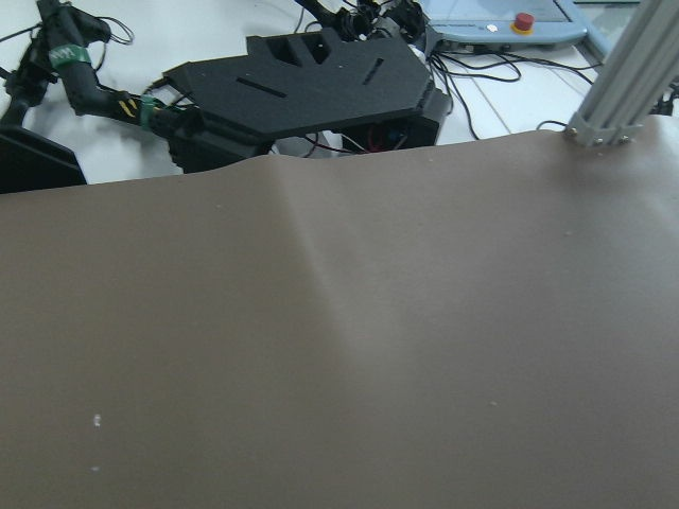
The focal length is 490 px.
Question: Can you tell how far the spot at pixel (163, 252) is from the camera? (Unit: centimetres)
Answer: It's 41.7 centimetres away.

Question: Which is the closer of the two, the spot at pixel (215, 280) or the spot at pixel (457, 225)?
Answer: the spot at pixel (215, 280)

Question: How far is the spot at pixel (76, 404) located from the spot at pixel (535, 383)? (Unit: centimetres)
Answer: About 33.1 centimetres.

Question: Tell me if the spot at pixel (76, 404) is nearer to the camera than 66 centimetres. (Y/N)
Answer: Y.

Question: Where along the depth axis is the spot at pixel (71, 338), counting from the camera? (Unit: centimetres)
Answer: Maybe 36.3 centimetres.

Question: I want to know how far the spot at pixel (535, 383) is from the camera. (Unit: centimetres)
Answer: 37.8 centimetres from the camera.

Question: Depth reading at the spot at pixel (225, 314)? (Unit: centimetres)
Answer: The depth is 38.7 centimetres.

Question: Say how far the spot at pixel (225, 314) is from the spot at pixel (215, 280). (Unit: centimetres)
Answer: It's about 3.4 centimetres.

